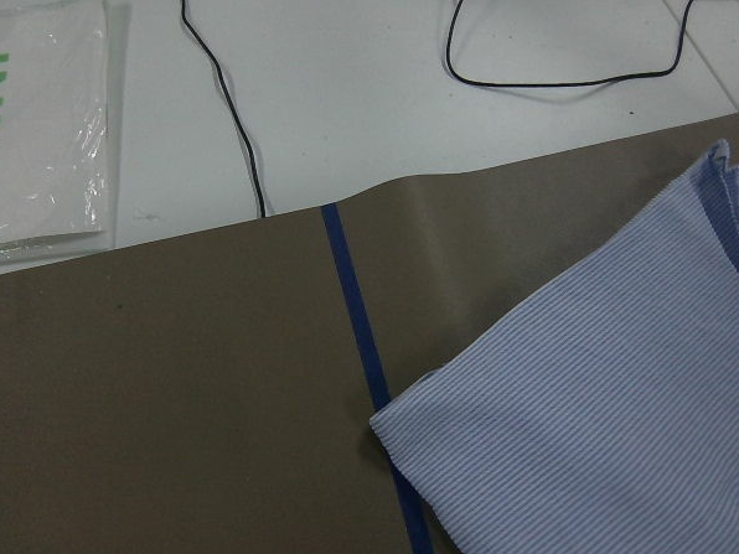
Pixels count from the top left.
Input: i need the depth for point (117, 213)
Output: 48.6 centimetres.
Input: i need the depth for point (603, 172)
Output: 38.3 centimetres.
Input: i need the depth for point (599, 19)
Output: 58.8 centimetres.
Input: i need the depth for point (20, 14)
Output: 58.0 centimetres.
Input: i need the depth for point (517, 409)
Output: 31.2 centimetres.
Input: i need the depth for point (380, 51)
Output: 56.7 centimetres.
